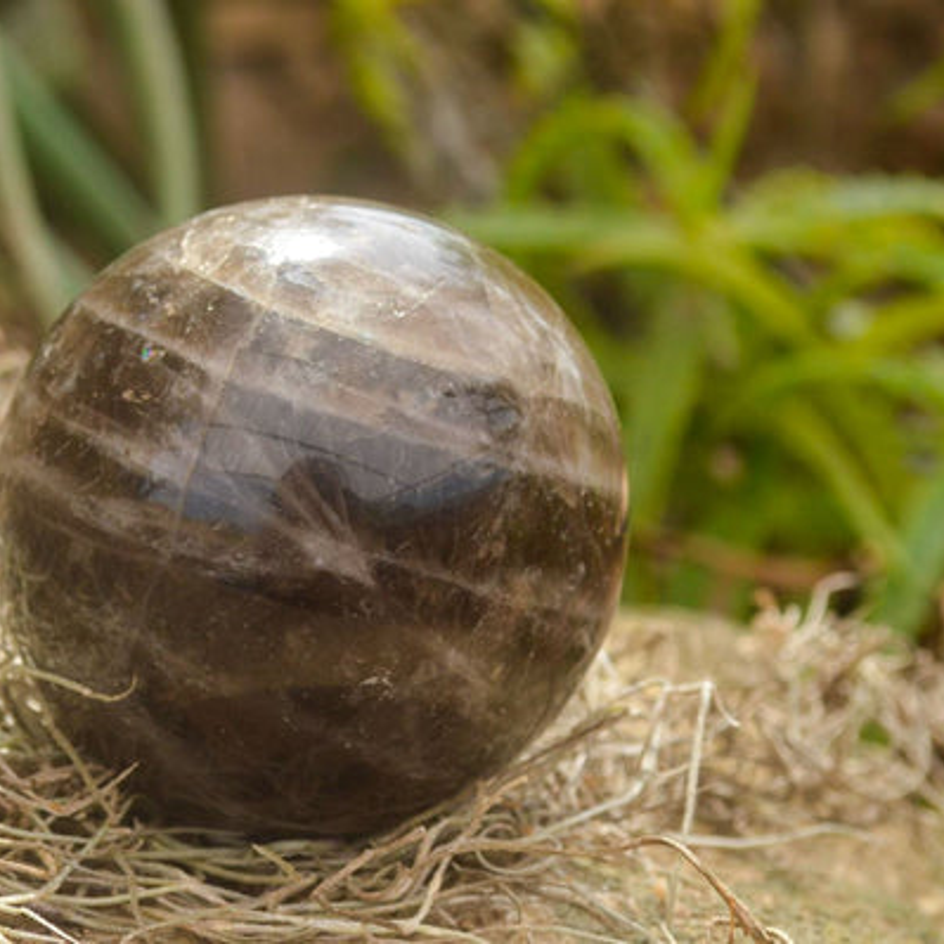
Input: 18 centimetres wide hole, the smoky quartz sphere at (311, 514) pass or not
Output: Yes.
